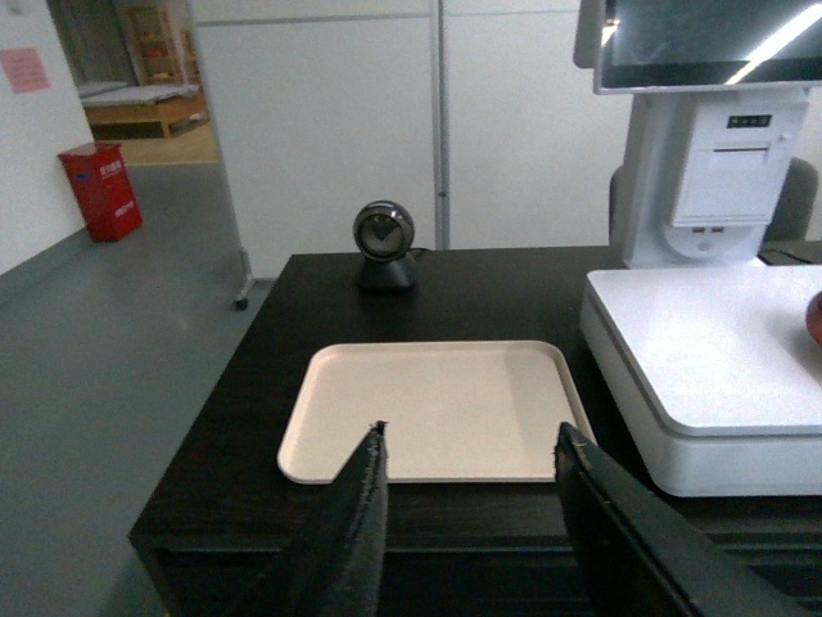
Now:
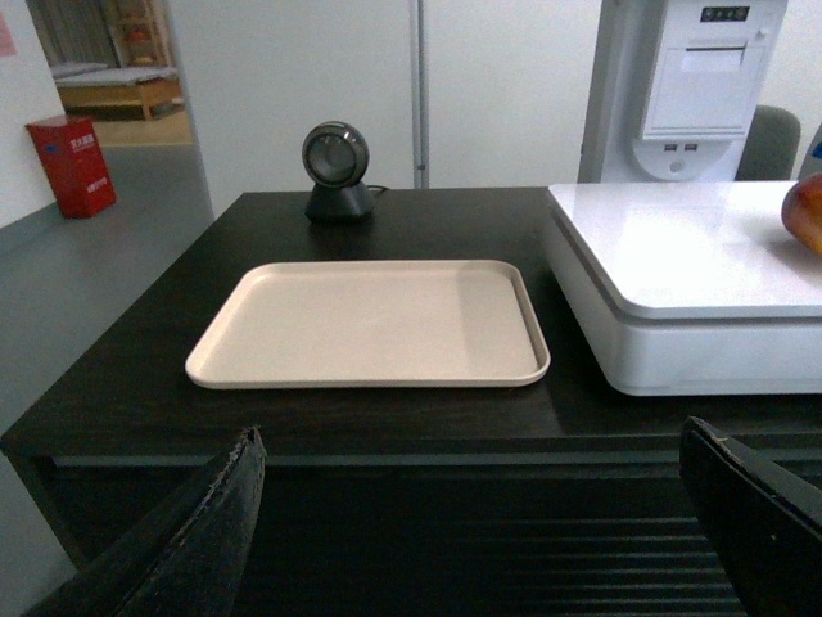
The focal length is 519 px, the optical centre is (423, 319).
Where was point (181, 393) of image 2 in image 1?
[276, 487]
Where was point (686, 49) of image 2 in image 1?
[713, 150]
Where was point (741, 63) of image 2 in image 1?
[765, 162]
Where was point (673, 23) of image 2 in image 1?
[702, 130]
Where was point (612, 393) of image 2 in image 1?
[657, 490]
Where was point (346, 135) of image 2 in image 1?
[393, 214]
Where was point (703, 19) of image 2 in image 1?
[729, 126]
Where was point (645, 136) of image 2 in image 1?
[675, 224]
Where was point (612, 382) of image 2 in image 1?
[657, 482]
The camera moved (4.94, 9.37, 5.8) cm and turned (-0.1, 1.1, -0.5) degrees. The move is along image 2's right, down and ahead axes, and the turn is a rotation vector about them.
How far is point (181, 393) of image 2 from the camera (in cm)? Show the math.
Match in image 1: (276, 487)
Lens distortion: small
Without the rotation = (276, 487) rotated by (0.1, -1.1, 0.5) degrees = (264, 486)
Disparity in y = 486 − 393 = 93 px
Pixels from centre = 486 − 319 = 167 px
Depth = (focal length × move down − pixels from centre × move ahead) ÷ disparity = (519 × 9.37 − 167 × 5.8) ÷ 93 = (4863.03 − 968.6) ÷ 93 = 3894.43 ÷ 93 = 41.9 cm
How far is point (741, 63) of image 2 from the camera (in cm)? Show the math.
Match in image 1: (765, 162)
Lens distortion: small
Without the rotation = (765, 162) rotated by (0.1, -1.1, 0.5) degrees = (752, 166)
Disparity in y = 166 − 63 = 103 px
Pixels from centre = 166 − 319 = -153 px
Depth = (focal length × move down − pixels from centre × move ahead) ÷ disparity = (519 × 9.37 − (-153) × 5.8) ÷ 103 = (4863.03 − (-887.4)) ÷ 103 = 5750.43 ÷ 103 = 55.8 cm
